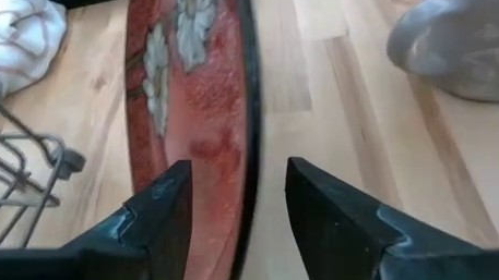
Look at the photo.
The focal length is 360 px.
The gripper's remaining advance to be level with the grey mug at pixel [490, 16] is 11.8 cm.
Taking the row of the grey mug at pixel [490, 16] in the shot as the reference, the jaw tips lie below it.
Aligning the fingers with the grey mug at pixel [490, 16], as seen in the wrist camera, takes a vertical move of 4.0 cm up.
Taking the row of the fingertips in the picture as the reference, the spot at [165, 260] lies below it.
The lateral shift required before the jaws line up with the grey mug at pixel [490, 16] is 15.8 cm right.
